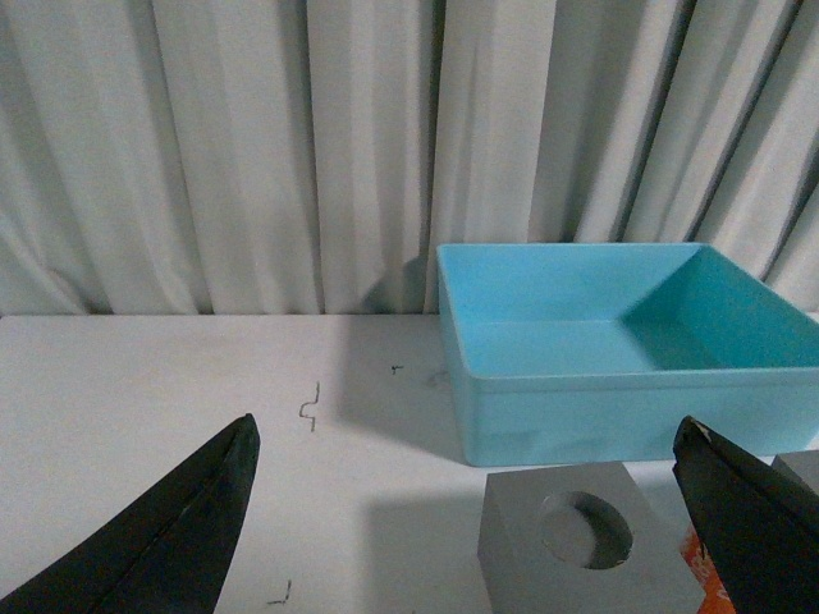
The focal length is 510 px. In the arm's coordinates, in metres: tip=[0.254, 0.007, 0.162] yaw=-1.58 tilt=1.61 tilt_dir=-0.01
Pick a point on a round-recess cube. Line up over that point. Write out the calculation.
Round-recess cube: pixel (582, 558)
Spot straight below the gripper: below the image
Gap right in the image ≈ 0.095 m
Gap up in the image ≈ 0.107 m
Image right, in the arm's axes = (cos(yaw), sin(yaw)) = (cos(-1.58), sin(-1.58)) = (-0.009, -1.000)
Image up, in the arm's axes = (-sin(yaw), cos(yaw)) = (1.000, -0.009)
Move = gap right * image right + gap up * image up = 0.095 * (-0.009, -1.000) + 0.107 * (1.000, -0.009) = (0.106, -0.096) m
Goal = tip + move = (0.254, 0.007) + (0.106, -0.096) = (0.360, -0.089) m
Length of the move = sqrt(0.106^2 + (-0.096)^2) = 0.143 m
Lined up before moving (within 0.02 m)? 0.143 >= 0.02, so no
